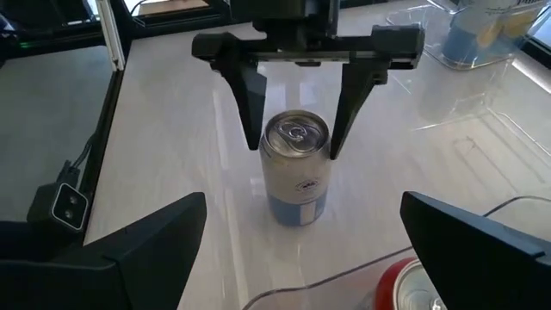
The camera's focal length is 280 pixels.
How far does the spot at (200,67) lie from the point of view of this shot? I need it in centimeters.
51.8 cm

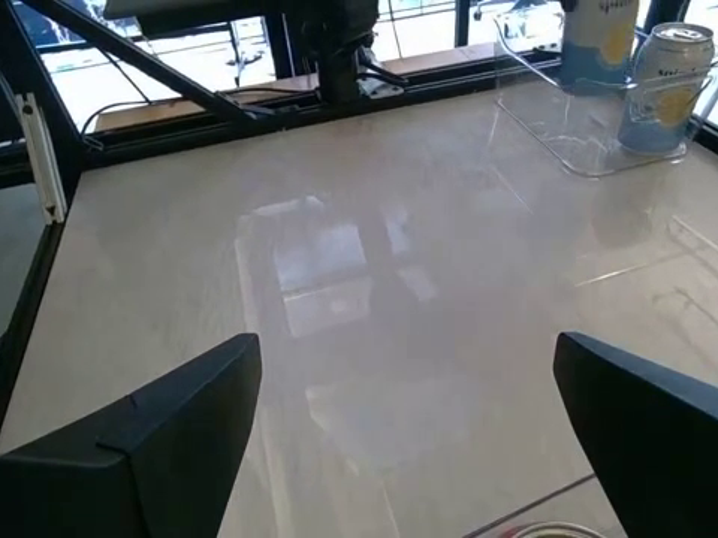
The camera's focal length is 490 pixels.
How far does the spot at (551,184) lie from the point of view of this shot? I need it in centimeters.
52.3 cm

